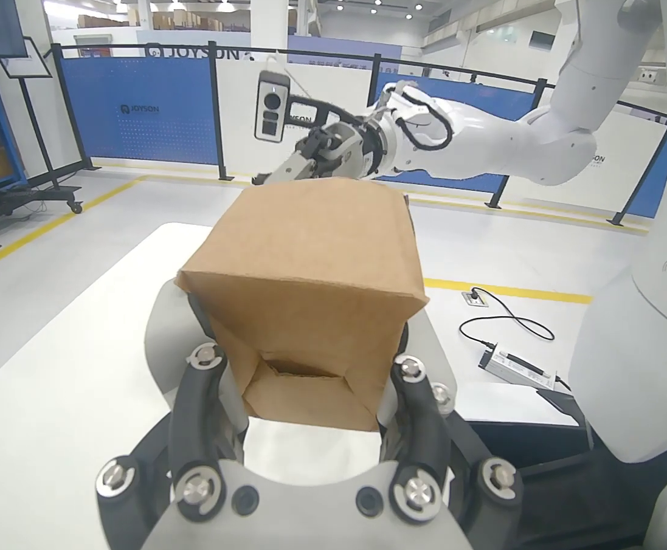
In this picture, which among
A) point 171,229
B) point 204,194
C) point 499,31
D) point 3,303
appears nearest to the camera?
point 171,229

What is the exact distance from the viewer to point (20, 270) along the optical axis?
1405mm

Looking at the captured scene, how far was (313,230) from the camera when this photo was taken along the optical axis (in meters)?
0.11

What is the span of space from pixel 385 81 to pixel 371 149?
9.311 feet

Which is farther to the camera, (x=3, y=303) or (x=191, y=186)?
(x=191, y=186)

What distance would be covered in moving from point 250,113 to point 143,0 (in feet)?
7.87

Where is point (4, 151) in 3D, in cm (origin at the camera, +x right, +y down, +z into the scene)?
(-267.2, -103.7, 204.2)

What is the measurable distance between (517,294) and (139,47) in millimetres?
3685

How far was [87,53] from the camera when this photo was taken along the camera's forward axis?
2538 millimetres

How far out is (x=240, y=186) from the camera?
2956mm

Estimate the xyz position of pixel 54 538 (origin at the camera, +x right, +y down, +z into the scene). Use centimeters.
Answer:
(-23.3, 22.0, 18.6)

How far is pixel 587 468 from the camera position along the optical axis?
1.810 feet

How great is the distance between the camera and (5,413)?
0.858 ft

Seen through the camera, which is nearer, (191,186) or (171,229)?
(171,229)

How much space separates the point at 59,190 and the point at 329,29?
198.30 inches

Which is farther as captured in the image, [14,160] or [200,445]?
[14,160]

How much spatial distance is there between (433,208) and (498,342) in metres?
1.86

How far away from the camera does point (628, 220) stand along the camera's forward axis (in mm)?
3287

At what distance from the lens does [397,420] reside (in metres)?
0.09

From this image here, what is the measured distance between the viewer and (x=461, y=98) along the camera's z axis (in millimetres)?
2751

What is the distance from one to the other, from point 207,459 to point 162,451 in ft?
0.08

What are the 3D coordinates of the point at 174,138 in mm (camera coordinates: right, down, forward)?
(-1622, -1395, 2895)

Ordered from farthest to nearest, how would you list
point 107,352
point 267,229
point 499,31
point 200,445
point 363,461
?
point 499,31 > point 107,352 > point 363,461 > point 267,229 > point 200,445
